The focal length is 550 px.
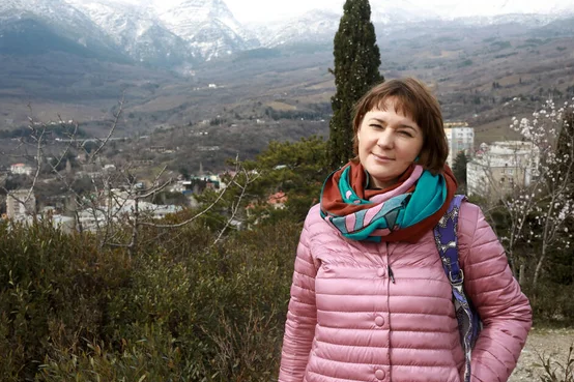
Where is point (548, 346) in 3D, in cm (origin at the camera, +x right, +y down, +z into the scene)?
(316, 187, 667)

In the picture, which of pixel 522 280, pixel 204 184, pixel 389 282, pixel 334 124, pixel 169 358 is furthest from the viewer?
pixel 204 184

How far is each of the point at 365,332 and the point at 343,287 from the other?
14 centimetres

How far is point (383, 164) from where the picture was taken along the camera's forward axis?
5.27 feet

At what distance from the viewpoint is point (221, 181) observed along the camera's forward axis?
1588 cm

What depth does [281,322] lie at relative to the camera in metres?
4.16

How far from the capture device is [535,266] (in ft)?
39.7

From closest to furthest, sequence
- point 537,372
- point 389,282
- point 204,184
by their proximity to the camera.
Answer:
point 389,282 → point 537,372 → point 204,184

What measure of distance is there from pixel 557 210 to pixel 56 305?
10.1 metres

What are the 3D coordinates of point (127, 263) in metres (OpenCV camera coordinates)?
(-1.13, 0.52, 3.88)

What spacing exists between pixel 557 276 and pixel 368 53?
270 inches

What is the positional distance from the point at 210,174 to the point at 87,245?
1045 inches

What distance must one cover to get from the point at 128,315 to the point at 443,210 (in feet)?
8.15

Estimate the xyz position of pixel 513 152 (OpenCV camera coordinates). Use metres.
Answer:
(4.82, -0.82, 11.73)

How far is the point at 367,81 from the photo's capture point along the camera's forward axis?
13818 mm

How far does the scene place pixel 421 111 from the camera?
5.18 feet

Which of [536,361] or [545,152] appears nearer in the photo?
[536,361]

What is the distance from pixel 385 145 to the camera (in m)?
1.58

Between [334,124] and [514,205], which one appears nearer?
[514,205]

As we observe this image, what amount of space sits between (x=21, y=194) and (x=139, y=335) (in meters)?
3.22

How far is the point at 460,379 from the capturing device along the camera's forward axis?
1482 mm

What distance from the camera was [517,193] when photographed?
1079cm

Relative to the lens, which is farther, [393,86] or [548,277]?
[548,277]
